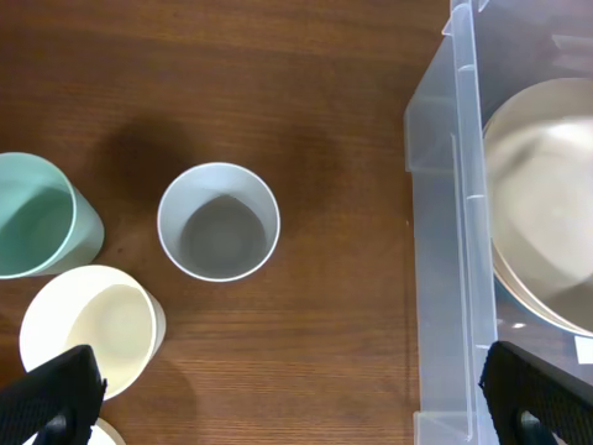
Which of the grey cup located at (x=219, y=223) and the teal cup located at (x=9, y=216) is closer to the fingertips of the robot arm? -> The grey cup
Looking at the image, is the cream cup located at (x=92, y=324) situated on the gripper's left or right? -> Left
How far is the cream cup located at (x=92, y=324) from where the picture was taken? No need to be exact. -> 298mm
